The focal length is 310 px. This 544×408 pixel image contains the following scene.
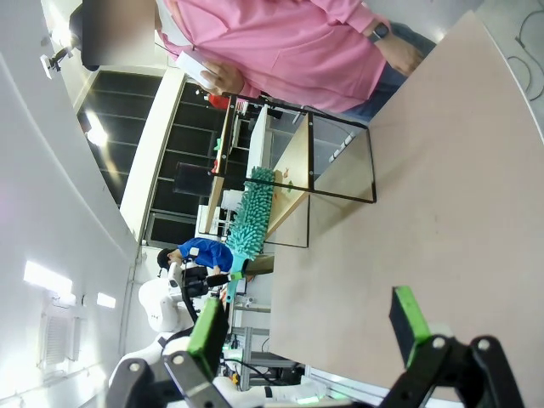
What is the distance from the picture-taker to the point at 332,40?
62.6 centimetres

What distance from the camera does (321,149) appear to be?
2443 mm

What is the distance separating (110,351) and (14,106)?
12.147 ft

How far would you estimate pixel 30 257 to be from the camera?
6.287ft

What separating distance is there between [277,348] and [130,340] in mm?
4141

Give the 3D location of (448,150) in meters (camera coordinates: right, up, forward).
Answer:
(0.286, 0.100, 0.425)

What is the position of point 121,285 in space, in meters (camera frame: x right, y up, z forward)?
(-2.258, -1.119, 4.403)

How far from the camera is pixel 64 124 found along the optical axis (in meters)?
2.12

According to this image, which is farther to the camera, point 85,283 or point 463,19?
point 85,283

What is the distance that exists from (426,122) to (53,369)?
10.881 ft

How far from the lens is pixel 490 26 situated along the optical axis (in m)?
0.96

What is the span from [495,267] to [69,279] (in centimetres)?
331.8

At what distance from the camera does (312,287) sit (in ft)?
2.99

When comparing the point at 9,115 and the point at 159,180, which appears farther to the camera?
the point at 159,180

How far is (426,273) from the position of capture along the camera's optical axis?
435 millimetres

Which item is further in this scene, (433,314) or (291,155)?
(291,155)

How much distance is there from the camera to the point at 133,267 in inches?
187.43
